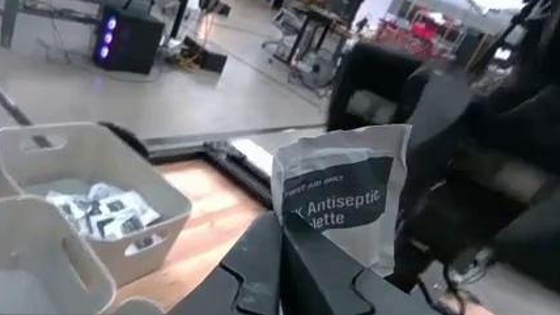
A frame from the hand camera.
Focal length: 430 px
[request] The surface at x=357, y=99 or the packet seen at x=343, y=194, which one's closer?
[reply] The packet seen at x=343, y=194
[request] In this picture, how far from the camera is the surface at x=249, y=194? A rough figure will do.
[reply] ~709 millimetres
[request] So how far is the packet seen at x=343, y=194 from the surface at x=357, y=99? A rough figure will do.
[reply] ~118 millimetres
[request] If I'm looking through this camera, how far away is the surface at x=49, y=99? A rough figure will do.
[reply] ~2508 millimetres
